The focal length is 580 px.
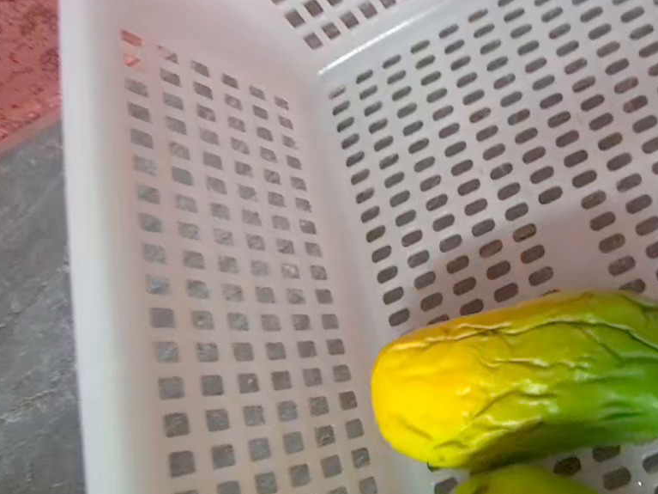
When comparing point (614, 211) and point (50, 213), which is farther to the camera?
point (50, 213)

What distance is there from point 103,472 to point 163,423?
0.055ft

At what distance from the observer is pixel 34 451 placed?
35.4 centimetres

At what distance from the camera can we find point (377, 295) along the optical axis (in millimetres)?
260

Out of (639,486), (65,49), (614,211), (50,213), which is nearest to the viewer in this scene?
(639,486)

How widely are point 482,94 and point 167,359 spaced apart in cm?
16.2

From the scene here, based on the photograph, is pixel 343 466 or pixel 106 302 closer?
pixel 106 302

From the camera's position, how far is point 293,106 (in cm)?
29.1

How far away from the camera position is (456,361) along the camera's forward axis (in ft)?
0.612

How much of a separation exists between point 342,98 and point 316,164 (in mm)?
37

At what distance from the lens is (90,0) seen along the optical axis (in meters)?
0.240

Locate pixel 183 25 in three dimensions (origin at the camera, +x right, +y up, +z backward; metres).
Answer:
(-0.055, 0.084, -0.259)

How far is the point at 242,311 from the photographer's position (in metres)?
0.221

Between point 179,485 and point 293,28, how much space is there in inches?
7.51

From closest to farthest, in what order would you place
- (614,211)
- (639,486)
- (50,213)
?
1. (639,486)
2. (614,211)
3. (50,213)

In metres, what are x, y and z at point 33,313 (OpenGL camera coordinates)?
(-0.151, -0.032, -0.382)

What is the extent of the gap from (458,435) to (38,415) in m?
0.255

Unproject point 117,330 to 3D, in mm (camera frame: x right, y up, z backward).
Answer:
(-56, -22, -192)

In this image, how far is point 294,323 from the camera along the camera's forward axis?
0.771 ft

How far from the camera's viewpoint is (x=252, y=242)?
24.1cm

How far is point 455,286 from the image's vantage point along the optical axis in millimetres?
243

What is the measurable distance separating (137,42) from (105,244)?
0.081 meters

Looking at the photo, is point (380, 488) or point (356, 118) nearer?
point (380, 488)
